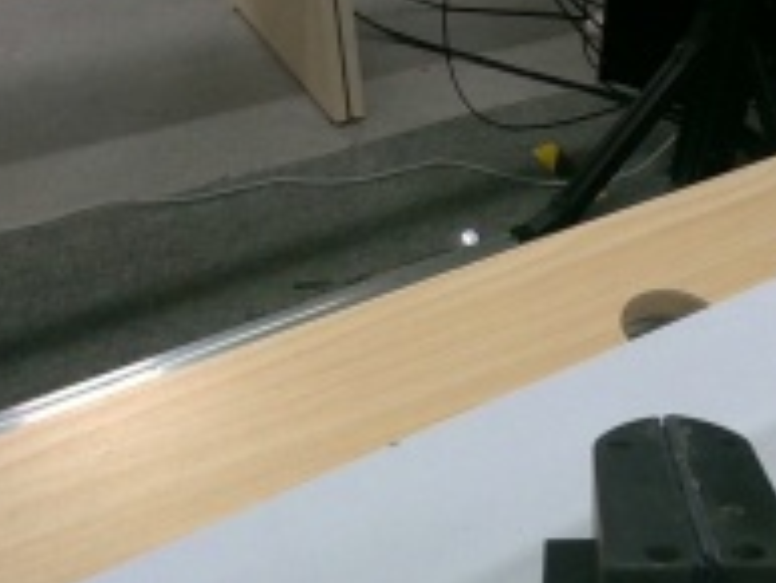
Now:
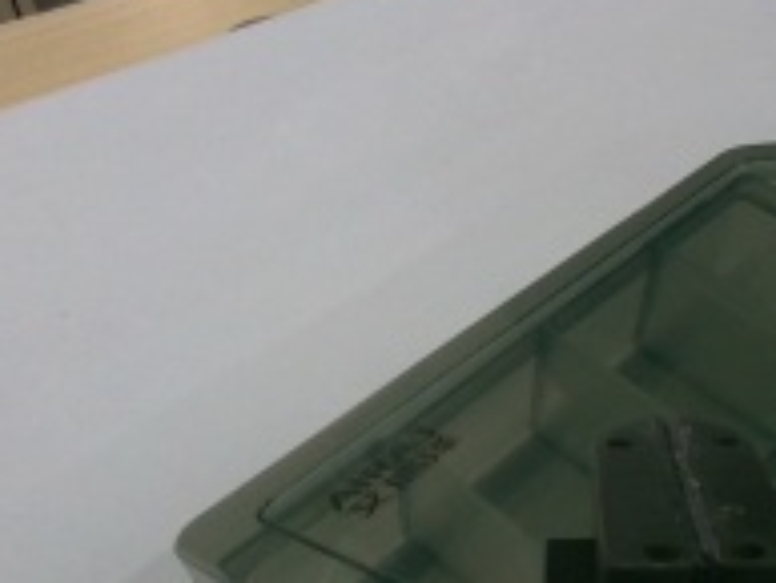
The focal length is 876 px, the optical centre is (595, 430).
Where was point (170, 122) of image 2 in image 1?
[590, 450]
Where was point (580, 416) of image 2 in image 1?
out of view
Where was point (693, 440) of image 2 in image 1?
on the gripper
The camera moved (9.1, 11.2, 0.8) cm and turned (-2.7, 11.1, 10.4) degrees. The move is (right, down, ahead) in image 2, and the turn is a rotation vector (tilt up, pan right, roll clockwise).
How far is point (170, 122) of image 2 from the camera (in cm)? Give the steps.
Match in image 1: (590, 450)
Lens distortion: small
Without the rotation = (590, 450) rotated by (2.7, -11.1, -10.4) degrees = (419, 425)
Parallax in y = 425 - 122 = 303 px
Pixels from centre = 425 - 430 = -5 px
Depth = (focal length · move down - pixels from centre · move ahead) / parallax = (876 · 11.2 - (-5) · 0.8) / 303 = (9811.2 - (-4)) / 303 = 9815.2 / 303 = 32.4 cm
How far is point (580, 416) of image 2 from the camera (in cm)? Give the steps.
Match in image 1: out of view, so can't triangulate
Depth by eye ≈ 23.8 cm
